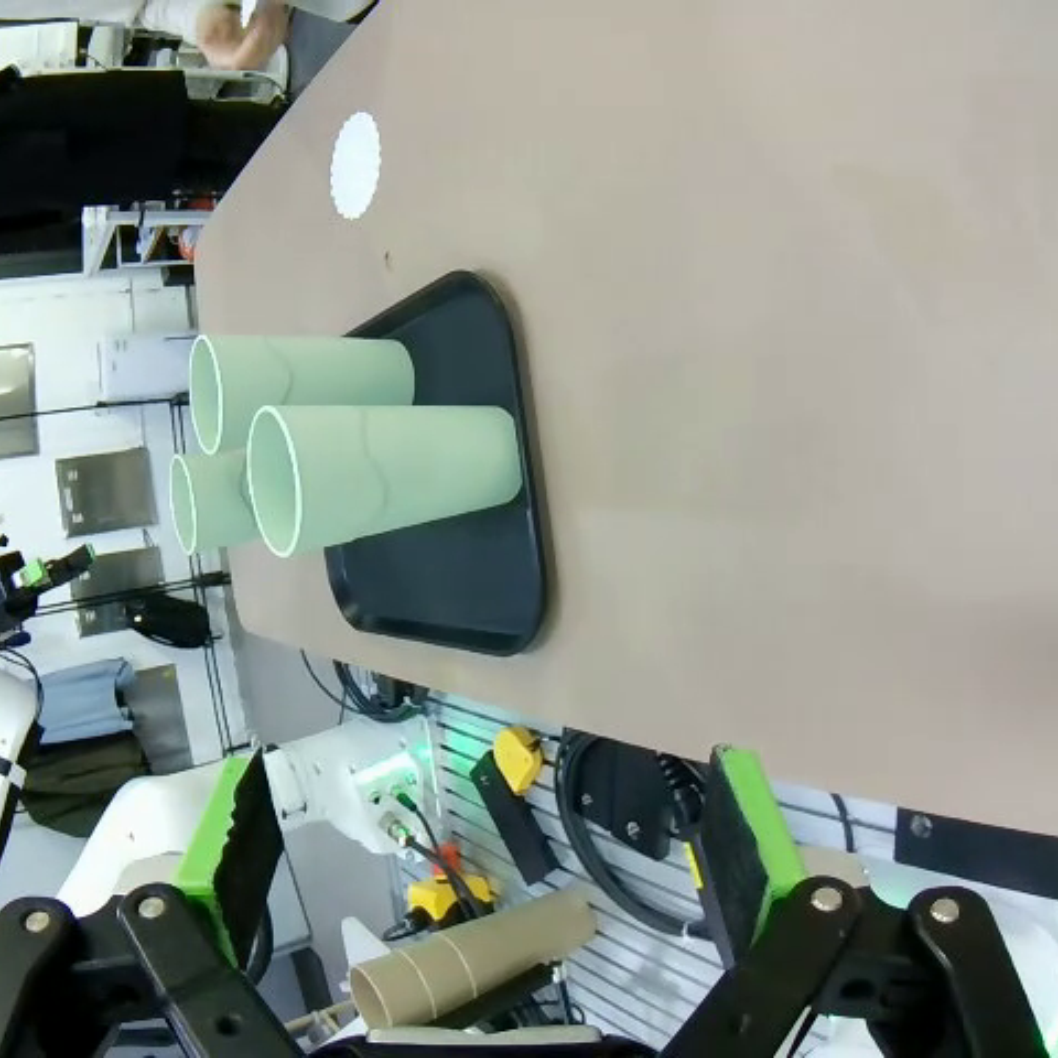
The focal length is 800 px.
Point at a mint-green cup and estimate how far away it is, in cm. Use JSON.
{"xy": [340, 474], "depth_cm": 42.4}
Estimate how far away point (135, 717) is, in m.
4.06
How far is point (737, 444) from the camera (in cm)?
36.9
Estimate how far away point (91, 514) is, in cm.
398.1
